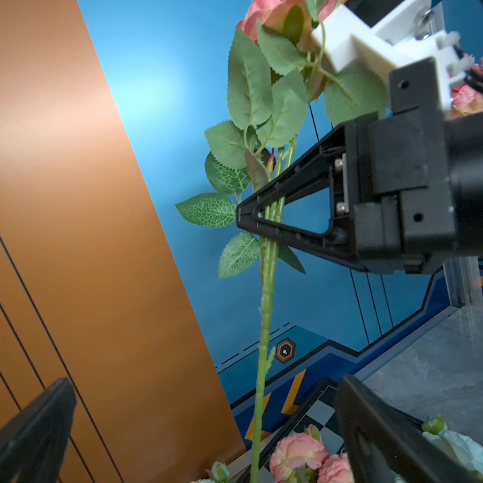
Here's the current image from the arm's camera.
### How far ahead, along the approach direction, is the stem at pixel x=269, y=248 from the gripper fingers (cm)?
8.6 centimetres

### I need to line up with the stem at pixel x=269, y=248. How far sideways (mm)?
Right 39 millimetres

